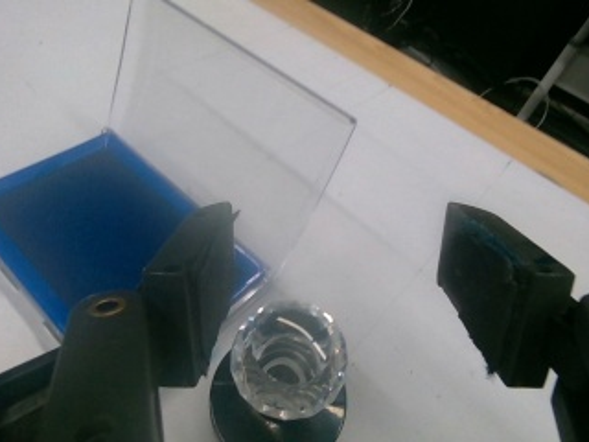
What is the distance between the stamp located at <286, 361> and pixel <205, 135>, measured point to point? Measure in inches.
about 5.2 in

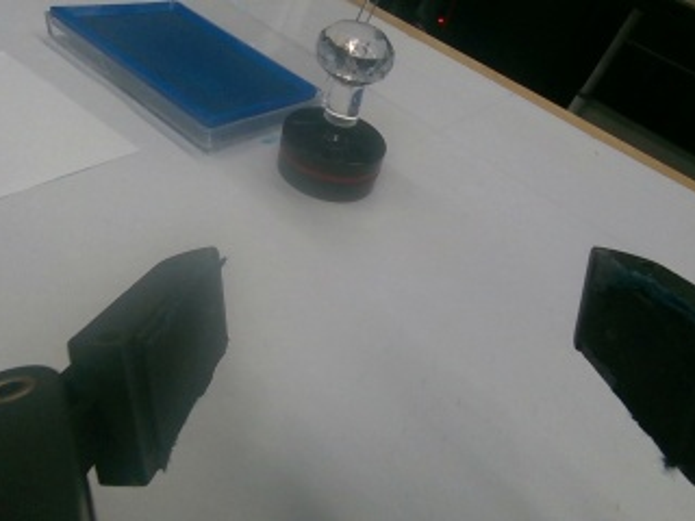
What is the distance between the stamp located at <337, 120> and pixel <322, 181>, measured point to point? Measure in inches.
about 1.2 in

